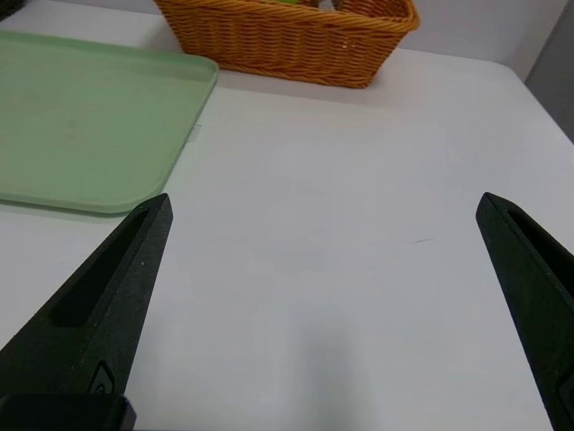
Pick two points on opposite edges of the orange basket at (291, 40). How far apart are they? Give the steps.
Actual size ≈ 24.4 cm
Edges: (179, 44), (397, 44)
Size in pixels = 397 - 179 = 218 px
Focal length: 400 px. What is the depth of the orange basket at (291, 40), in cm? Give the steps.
Distance from the camera = focal length * actual size / size in pixels = 400 * 24.4 / 218 = 44.8 cm
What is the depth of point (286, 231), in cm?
29.0
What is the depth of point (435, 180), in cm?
35.5
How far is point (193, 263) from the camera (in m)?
0.261
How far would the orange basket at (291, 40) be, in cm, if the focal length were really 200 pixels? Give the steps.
Distance from the camera = focal length * actual size / size in pixels = 200 * 24.4 / 218 = 22.4 cm
